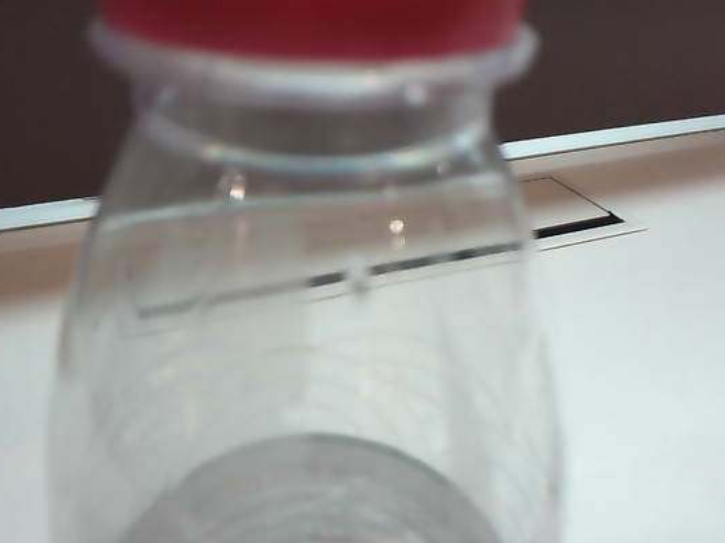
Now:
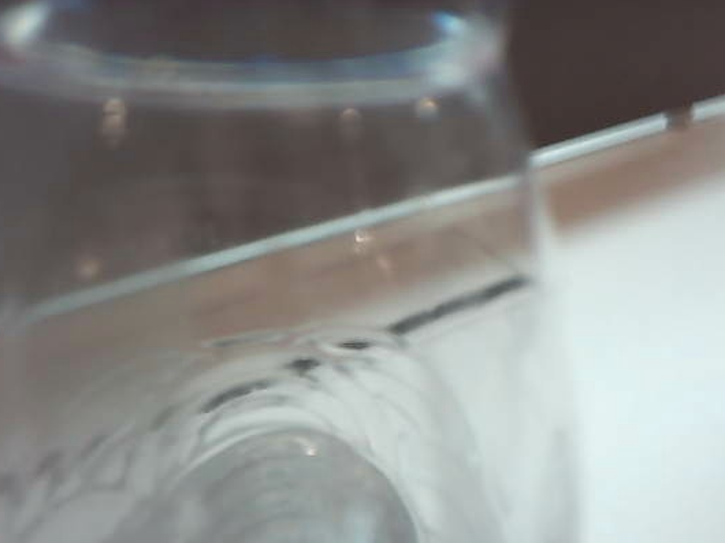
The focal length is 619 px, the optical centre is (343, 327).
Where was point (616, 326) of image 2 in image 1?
[693, 264]
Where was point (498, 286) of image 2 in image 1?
[587, 223]
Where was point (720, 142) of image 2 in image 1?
out of view
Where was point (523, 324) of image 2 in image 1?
[608, 252]
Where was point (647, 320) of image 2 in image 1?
[722, 263]
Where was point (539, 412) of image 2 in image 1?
[620, 311]
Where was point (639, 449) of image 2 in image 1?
[707, 346]
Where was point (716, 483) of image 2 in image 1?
out of view
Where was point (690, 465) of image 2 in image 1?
out of view
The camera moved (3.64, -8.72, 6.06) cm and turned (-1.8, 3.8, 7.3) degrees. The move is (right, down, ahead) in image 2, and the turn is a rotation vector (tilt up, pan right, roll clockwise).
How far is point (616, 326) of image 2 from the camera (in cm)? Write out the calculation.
Match in image 1: (693, 264)
Lens distortion: small
With the camera's turn undone = (693, 264) rotated by (1.8, -3.8, -7.3) degrees = (631, 207)
Disparity in y = 207 - 326 = -119 px
Pixels from centre = 207 - 327 = -120 px
Depth = (focal length * move down - pixels from centre * move ahead) / disparity = (619 * (-8.72) - (-120) * 6.06) / (-119) = (-5397.68 - (-727.2)) / (-119) = -4670.48 / (-119) = 39.2 cm
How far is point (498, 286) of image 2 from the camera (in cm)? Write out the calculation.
Match in image 1: (587, 223)
Lens distortion: small
With the camera's turn undone = (587, 223) rotated by (1.8, -3.8, -7.3) degrees = (526, 178)
Disparity in y = 178 - 286 = -108 px
Pixels from centre = 178 - 327 = -149 px
Depth = (focal length * move down - pixels from centre * move ahead) / disparity = (619 * (-8.72) - (-149) * 6.06) / (-108) = (-5397.68 - (-902.94)) / (-108) = -4494.74 / (-108) = 41.6 cm
